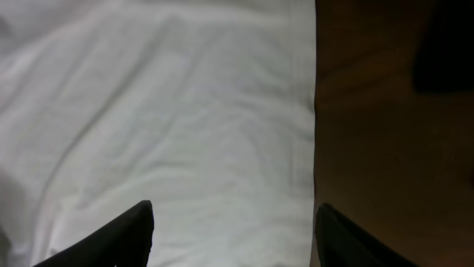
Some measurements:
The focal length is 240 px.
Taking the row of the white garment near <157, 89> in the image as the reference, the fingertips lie below it.
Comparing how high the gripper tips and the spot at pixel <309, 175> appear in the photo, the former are lower.
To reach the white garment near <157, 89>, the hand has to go left.
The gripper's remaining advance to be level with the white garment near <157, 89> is 18.1 cm.
